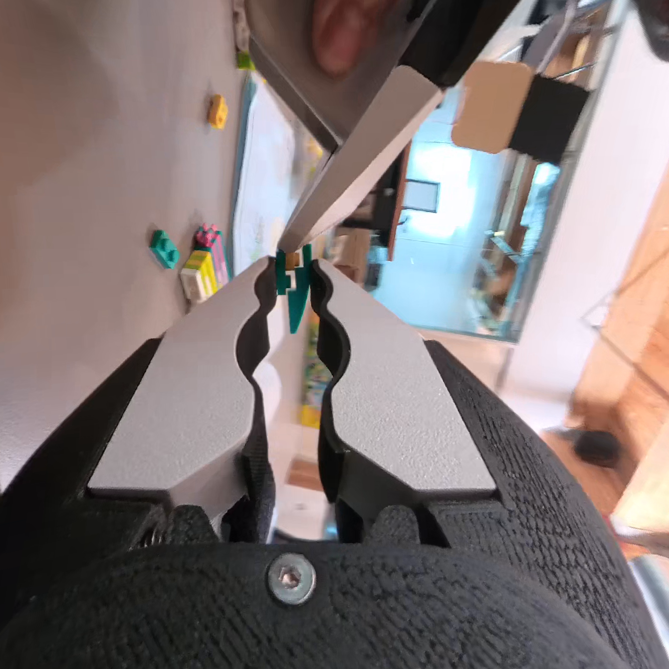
What depth does the camera see the spot at pixel x=45, y=416 at? Answer: ~4.1 in
Please identify which of the spot at pixel x=554, y=34 and the spot at pixel x=450, y=48 is nearest the camera. Answer: The spot at pixel x=450, y=48
Estimate the distance from the camera to the spot at pixel x=621, y=72. Answer: ~129.9 in
how far past the spot at pixel x=374, y=25 is the spot at pixel x=556, y=185, depth-wise Answer: ~146.0 in
the depth at the spot at pixel x=395, y=370? Answer: ~3.5 in
If I drew a straight line from the spot at pixel x=395, y=370 to the spot at pixel x=556, y=185, how long would it be? Answer: ~174.6 in
